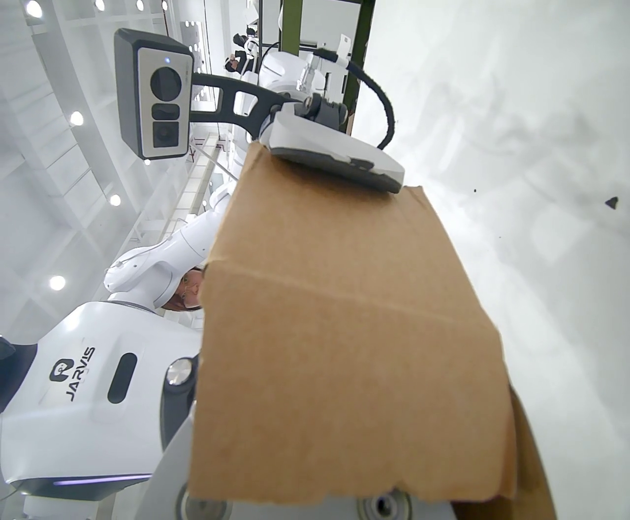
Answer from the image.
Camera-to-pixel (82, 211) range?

3630 mm

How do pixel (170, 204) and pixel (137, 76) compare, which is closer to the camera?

pixel (137, 76)

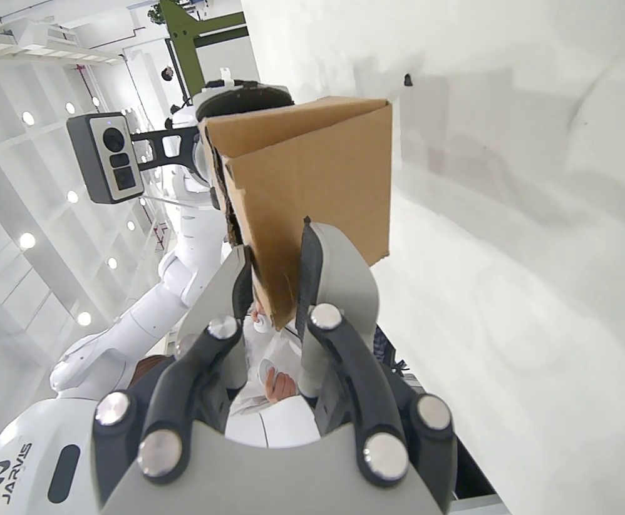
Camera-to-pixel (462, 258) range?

192 mm

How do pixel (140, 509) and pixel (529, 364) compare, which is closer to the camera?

pixel (140, 509)

